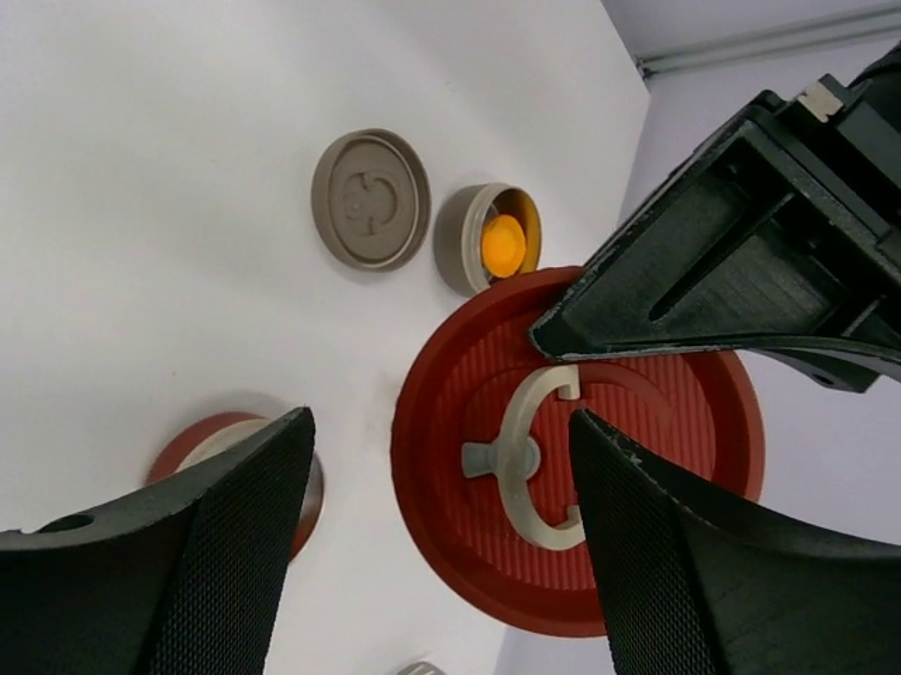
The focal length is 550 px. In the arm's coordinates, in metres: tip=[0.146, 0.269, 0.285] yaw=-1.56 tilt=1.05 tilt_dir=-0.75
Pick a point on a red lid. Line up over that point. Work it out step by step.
Red lid: pixel (686, 407)
Where the gripper would land: (78, 316)
Gap right in the picture: about 0.071 m
Gap up in the picture: about -0.005 m
Picture right, in the arm's axes = (cos(yaw), sin(yaw)) = (cos(-1.56), sin(-1.56)) = (0.011, -1.000)
Picture up, in the arm's axes = (-sin(yaw), cos(yaw)) = (1.000, 0.011)
Move = gap right * picture right + gap up * picture up = 0.071 * (0.011, -1.000) + (-0.005) * (1.000, 0.011) = (-0.004, -0.071) m
New position = tip + move = (0.146, 0.269) + (-0.004, -0.071) = (0.142, 0.198) m
Length of the move = sqrt((-0.004)^2 + (-0.071)^2) = 0.071 m
Lined up already (within 0.02 m)? 0.071 >= 0.02, so no
